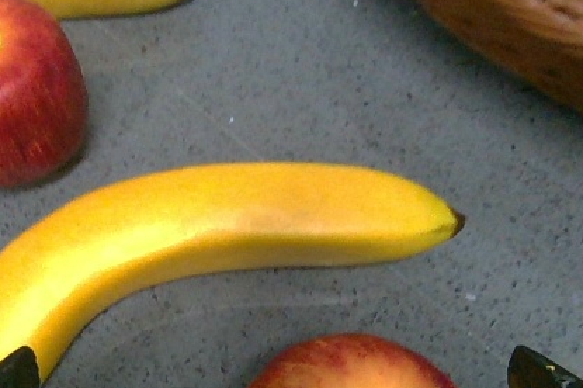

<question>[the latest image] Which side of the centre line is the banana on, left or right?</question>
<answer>left</answer>
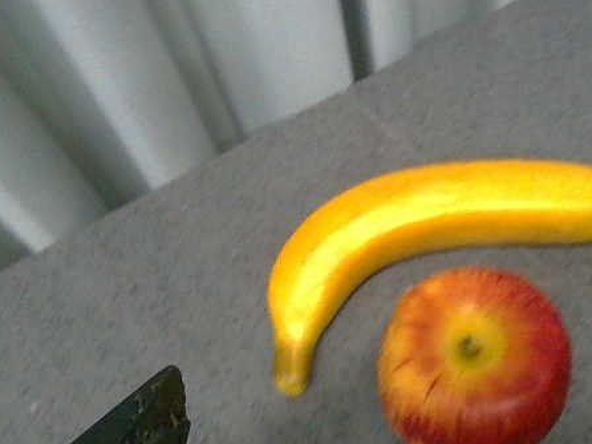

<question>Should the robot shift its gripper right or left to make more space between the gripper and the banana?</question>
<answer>left</answer>
